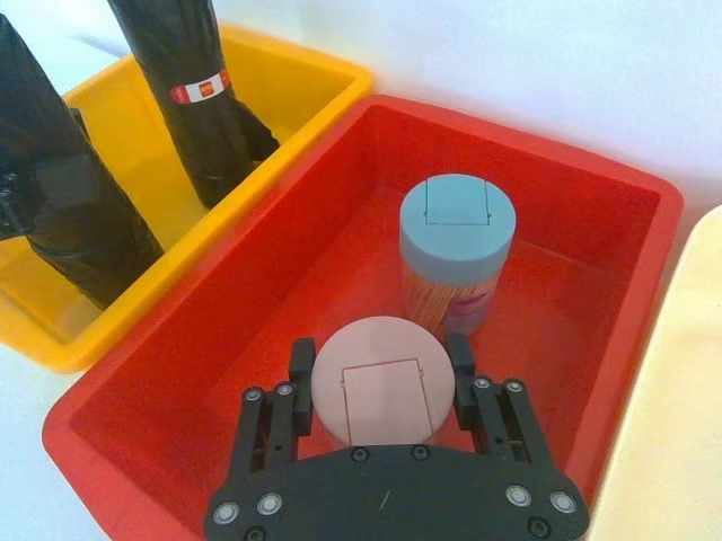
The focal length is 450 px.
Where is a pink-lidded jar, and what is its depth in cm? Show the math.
Location: (384, 395)
Edge pixels: (310, 382), (452, 378)
Apparent span = √((452 - 310)² + (382 - 378)²) = 142 px
Physical span ≈ 4.8 cm
Depth = focal length × physical span / apparent span = 450 × 4.8 / 142 = 15.2 cm
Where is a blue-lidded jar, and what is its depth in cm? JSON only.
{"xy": [458, 242], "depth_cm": 18.1}
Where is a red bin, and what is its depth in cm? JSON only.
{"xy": [542, 145], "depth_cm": 23.2}
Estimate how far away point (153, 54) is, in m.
0.222
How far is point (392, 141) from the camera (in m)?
0.276
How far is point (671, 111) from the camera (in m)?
0.206
